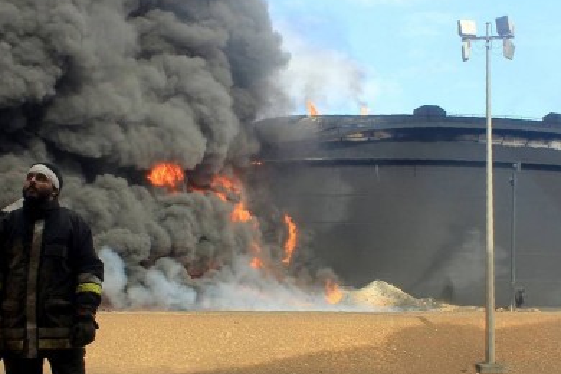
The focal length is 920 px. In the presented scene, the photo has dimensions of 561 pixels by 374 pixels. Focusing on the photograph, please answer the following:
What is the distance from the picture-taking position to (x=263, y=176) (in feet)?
121

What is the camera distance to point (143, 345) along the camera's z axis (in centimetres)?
1757

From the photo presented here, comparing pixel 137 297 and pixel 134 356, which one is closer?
pixel 134 356

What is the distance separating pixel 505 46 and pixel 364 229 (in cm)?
1828

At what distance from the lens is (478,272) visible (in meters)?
34.8

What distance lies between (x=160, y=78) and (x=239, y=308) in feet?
29.6

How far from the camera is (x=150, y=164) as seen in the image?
31.7 meters

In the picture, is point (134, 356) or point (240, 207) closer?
point (134, 356)

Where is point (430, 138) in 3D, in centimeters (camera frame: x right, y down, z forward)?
(581, -186, 3559)

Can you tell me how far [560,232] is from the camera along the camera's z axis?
3588cm

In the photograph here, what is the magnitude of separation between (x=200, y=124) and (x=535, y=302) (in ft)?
47.2

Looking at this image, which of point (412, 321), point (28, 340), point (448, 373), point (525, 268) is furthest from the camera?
point (525, 268)

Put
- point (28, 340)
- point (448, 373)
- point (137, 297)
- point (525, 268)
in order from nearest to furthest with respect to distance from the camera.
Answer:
point (28, 340)
point (448, 373)
point (137, 297)
point (525, 268)

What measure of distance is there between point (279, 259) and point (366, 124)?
6.23 m

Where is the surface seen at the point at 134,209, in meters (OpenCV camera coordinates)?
(-4.69, 0.72, 29.72)

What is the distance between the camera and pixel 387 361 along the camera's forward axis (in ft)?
55.3

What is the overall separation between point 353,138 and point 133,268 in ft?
36.5

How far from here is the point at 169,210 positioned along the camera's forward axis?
31387mm

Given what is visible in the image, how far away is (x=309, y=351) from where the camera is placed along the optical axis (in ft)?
57.1

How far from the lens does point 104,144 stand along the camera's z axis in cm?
3016

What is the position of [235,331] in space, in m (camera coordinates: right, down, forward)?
(-0.90, 2.89, 18.38)

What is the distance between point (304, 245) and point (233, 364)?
19.2 metres

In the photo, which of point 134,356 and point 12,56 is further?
point 12,56
